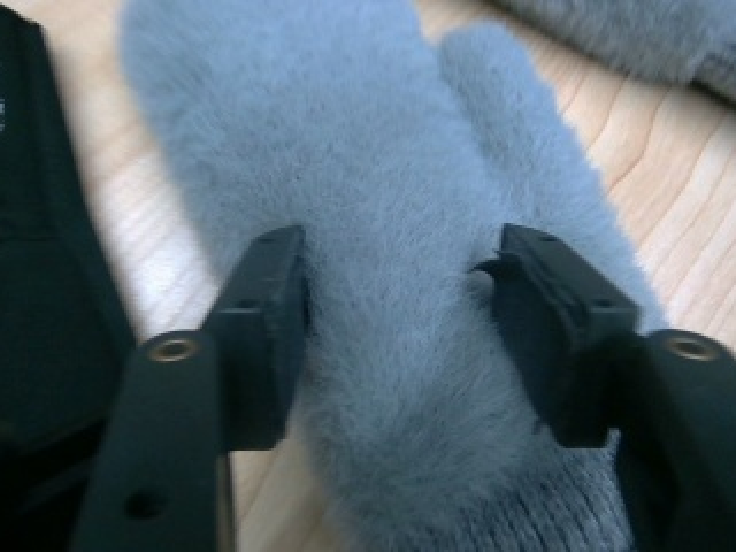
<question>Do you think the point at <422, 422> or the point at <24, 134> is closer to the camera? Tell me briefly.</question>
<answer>the point at <422, 422></answer>
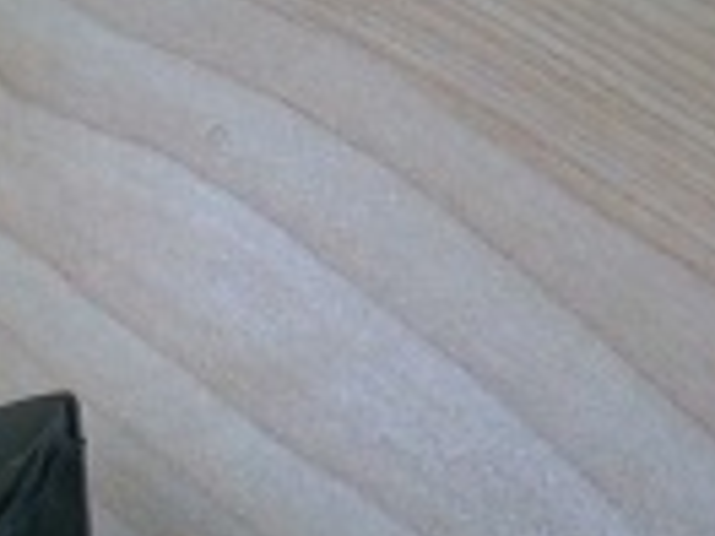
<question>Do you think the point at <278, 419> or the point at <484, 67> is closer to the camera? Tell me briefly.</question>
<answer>the point at <278, 419></answer>
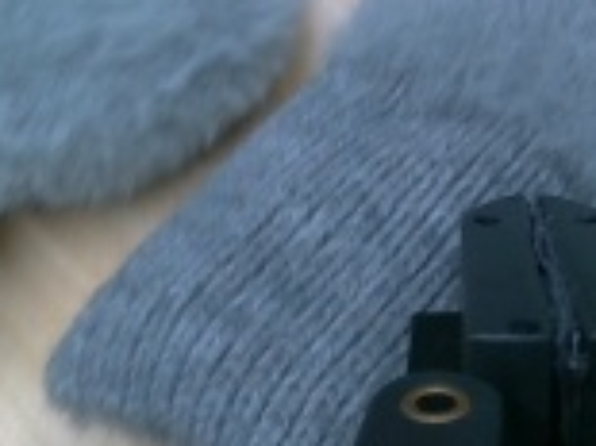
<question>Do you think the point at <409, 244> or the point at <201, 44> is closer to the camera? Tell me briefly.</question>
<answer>the point at <409, 244></answer>
